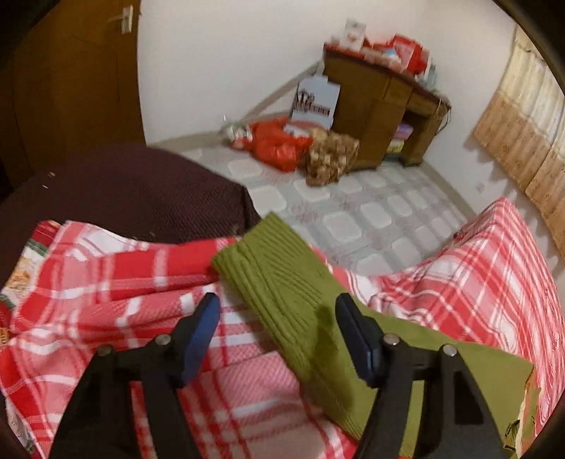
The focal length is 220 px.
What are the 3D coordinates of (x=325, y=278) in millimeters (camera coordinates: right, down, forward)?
(31, 24, 132)

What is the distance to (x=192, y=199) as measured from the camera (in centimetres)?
19.9

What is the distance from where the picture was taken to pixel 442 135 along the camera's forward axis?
134.8cm

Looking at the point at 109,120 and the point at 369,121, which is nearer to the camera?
the point at 109,120

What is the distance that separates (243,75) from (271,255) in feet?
4.405

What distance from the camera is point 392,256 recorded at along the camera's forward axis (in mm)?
993

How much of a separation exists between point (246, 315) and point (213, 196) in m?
0.130

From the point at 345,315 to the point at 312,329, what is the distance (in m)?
0.025

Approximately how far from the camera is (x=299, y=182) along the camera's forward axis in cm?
117.6

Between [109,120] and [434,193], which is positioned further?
[434,193]

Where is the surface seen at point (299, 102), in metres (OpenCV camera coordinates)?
(0.160, -0.902, 1.221)

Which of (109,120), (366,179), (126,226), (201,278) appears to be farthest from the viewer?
(366,179)

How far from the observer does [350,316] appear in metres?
0.087

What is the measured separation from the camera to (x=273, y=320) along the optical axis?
0.111 metres

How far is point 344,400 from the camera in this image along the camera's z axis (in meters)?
0.085

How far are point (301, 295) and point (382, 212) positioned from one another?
1233 mm

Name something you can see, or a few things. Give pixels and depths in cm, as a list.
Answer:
- dark brown cover [124,194]: 18.3 cm
- wooden desk [381,117]: 98.6 cm
- tiled floor [353,212]: 111.7 cm

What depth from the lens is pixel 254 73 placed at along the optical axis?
103.3 centimetres
